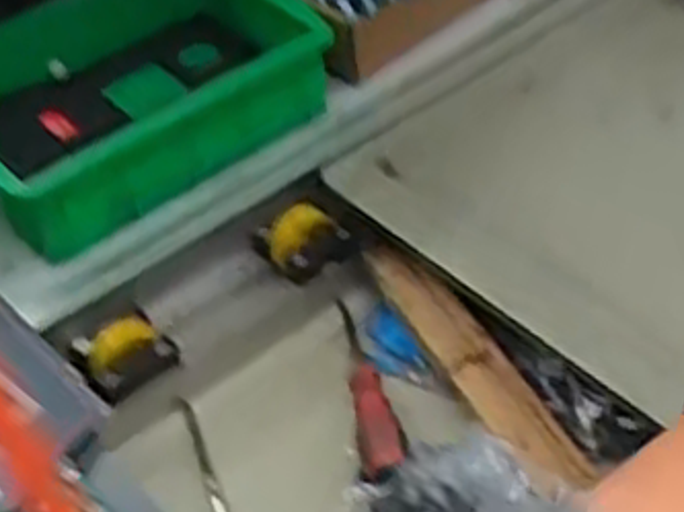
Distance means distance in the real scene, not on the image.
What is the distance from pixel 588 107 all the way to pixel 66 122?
38.3 cm

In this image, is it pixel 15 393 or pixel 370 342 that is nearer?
pixel 15 393

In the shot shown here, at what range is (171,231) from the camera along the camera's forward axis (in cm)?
89.4

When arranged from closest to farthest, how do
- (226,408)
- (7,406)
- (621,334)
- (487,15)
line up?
(7,406)
(621,334)
(226,408)
(487,15)

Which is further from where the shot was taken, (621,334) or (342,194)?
(342,194)

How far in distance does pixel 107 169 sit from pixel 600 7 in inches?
15.15

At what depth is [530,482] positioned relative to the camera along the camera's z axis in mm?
731

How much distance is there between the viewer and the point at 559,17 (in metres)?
0.98

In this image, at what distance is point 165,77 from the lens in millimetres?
975

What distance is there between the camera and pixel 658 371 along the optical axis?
29.41 inches

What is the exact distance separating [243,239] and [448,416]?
0.19m

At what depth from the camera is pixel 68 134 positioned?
95.2cm

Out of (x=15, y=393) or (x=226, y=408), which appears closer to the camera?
(x=15, y=393)

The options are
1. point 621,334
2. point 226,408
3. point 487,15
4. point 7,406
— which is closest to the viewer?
point 7,406

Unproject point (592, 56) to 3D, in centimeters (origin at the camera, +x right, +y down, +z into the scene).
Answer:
(18.4, -14.7, 96.9)

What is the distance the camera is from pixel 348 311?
3.003 ft

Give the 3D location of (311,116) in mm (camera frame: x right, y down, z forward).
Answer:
(-21, -98, 931)

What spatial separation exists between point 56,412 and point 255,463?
0.17m

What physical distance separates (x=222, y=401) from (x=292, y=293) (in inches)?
3.47

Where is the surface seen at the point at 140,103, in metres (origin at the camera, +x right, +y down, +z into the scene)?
(-0.146, -0.110, 0.976)

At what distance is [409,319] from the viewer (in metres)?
0.86

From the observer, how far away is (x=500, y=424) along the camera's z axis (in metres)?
0.78

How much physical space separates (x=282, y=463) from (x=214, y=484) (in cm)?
4.3
